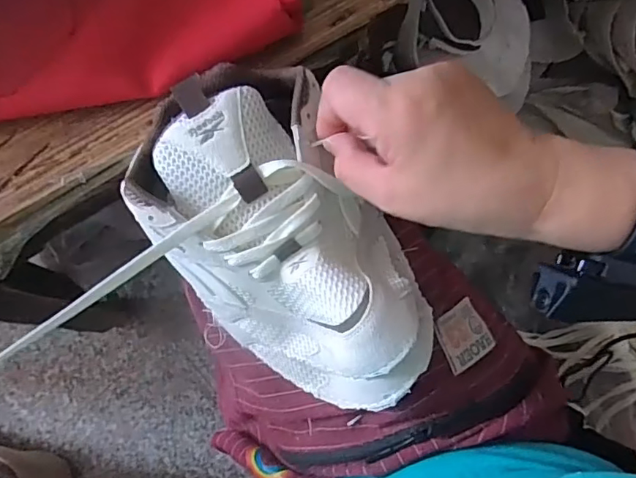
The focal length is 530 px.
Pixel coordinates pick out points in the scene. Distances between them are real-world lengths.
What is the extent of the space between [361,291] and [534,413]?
6.39 inches

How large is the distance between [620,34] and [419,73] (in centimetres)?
59.3

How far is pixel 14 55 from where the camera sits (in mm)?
357

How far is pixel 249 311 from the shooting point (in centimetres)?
34.6

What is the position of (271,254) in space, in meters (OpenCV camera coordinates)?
(-0.028, 0.009, 0.315)

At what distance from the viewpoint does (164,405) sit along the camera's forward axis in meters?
0.777

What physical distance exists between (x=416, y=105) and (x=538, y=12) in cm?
60.6

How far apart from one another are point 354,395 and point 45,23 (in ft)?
1.067

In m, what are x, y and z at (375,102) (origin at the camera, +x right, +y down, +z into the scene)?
(0.028, -0.067, 0.259)

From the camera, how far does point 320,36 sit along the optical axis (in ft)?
1.254

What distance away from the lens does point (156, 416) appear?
774mm

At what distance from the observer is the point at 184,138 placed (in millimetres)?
308

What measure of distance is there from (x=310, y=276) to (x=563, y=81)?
67.3 cm

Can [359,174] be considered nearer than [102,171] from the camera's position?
Yes

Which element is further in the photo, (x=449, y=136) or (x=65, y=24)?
(x=65, y=24)

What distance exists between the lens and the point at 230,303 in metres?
0.344

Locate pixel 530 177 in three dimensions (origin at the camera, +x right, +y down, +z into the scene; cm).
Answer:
(10.2, -3.0, 25.3)

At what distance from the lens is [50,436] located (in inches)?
30.11

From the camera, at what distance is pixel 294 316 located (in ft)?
1.106

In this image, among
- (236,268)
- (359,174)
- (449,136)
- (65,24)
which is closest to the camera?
(449,136)

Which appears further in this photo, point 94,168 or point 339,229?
point 94,168

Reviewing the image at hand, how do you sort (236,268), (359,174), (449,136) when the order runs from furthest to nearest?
(236,268) > (359,174) > (449,136)

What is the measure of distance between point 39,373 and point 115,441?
0.151m
